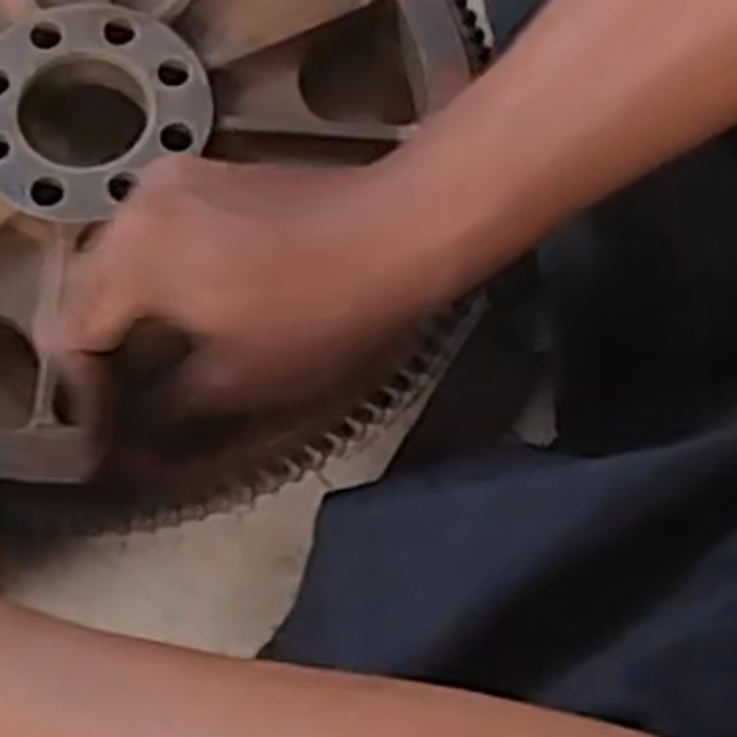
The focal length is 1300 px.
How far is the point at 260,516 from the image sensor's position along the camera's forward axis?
491 millimetres

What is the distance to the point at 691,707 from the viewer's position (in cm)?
30.2

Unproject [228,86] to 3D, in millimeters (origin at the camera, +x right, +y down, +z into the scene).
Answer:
(-57, -114, 518)

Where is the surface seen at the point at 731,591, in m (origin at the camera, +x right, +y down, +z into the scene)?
(0.089, 0.055, 0.338)

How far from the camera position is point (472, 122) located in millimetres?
376

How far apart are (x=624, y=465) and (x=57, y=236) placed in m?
0.233

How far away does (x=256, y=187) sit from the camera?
398 millimetres

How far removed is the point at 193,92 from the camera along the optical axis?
50.8 centimetres

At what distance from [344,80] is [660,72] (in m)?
0.229

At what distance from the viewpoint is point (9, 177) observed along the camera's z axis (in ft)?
1.591

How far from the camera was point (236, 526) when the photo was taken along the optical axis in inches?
19.28

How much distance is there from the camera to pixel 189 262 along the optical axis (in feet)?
1.277

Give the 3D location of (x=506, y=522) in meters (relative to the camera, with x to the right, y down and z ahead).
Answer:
(0.037, 0.042, 0.363)

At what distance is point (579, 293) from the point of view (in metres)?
0.442

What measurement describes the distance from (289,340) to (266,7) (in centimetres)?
20.1
